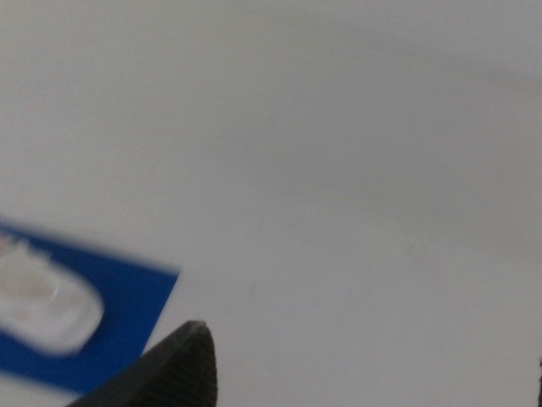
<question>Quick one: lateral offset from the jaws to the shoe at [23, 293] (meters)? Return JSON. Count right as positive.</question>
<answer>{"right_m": -0.231}</answer>
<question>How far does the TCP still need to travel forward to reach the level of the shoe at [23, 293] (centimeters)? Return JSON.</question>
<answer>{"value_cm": 22.7}</answer>
